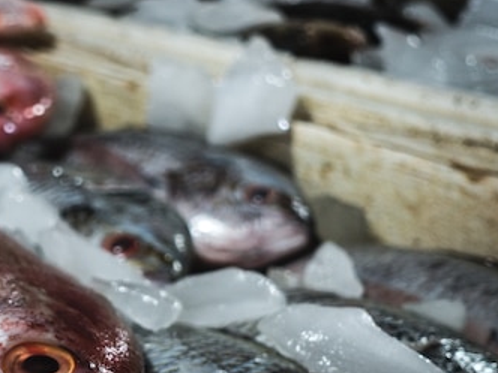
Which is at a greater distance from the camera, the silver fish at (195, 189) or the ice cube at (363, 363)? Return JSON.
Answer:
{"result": "silver fish"}
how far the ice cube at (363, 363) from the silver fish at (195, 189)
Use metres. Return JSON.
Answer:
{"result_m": 0.243}
